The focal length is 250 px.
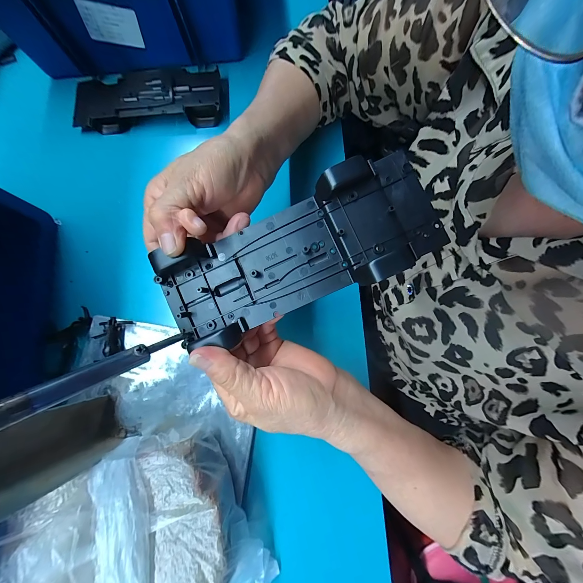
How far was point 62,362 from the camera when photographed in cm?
27.5

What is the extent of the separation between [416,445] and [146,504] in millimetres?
219

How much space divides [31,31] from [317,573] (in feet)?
3.374

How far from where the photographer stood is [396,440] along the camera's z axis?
0.200 m

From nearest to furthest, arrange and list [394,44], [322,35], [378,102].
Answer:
[394,44]
[322,35]
[378,102]

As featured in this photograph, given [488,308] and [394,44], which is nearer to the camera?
[488,308]

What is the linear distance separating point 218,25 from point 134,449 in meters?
0.509

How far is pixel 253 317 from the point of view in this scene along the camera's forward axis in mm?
181

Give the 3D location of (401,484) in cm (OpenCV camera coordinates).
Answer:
(8.7, 15.3, 20.0)

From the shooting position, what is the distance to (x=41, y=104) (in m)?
0.384

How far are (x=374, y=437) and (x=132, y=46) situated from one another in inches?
20.76

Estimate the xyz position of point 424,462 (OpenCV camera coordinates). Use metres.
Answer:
(0.107, 0.137, 0.201)

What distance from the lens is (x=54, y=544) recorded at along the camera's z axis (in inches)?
6.82

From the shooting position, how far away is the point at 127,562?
0.581 ft

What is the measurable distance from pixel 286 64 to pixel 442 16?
5.14 inches

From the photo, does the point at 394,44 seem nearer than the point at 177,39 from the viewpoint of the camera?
Yes

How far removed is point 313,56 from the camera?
24.6 centimetres

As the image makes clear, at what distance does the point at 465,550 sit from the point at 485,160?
29.6 centimetres

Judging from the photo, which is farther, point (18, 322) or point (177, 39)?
point (177, 39)

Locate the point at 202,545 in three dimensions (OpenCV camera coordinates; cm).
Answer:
(-6.9, 19.5, 19.3)

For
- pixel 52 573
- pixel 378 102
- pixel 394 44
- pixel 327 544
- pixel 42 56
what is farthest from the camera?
pixel 327 544

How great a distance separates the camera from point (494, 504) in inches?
7.82

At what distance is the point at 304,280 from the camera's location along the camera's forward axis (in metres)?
0.178
